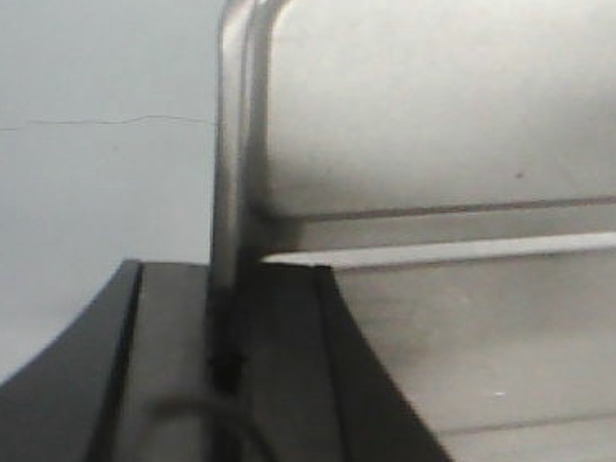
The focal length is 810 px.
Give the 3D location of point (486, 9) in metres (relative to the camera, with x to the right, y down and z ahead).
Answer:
(0.030, -0.038, 0.141)

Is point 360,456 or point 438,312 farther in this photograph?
point 438,312

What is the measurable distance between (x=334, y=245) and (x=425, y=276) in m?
0.028

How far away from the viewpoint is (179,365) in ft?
0.318

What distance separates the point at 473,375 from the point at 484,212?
3.8 centimetres

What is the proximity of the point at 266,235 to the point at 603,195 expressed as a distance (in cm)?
7.0

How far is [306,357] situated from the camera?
0.094m

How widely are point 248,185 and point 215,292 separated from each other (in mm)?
25

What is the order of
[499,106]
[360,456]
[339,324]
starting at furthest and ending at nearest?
[499,106]
[339,324]
[360,456]

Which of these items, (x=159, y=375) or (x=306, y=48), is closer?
(x=159, y=375)

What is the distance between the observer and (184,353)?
0.325 ft

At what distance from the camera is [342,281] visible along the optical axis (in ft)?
0.508

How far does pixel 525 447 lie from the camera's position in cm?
19.4

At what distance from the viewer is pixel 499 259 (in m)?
0.175

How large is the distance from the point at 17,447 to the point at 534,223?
12.0 cm

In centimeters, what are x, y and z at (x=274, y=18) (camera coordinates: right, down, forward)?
(-0.5, -3.2, 12.2)

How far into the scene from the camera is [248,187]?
0.426ft

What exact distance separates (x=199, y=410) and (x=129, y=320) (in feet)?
0.060

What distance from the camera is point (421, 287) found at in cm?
16.7

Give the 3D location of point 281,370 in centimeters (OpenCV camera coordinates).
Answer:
(-0.3, 1.5, 9.1)

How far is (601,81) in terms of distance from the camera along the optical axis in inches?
6.06

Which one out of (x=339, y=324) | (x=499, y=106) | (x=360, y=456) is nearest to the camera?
(x=360, y=456)

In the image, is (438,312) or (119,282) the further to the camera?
(438,312)
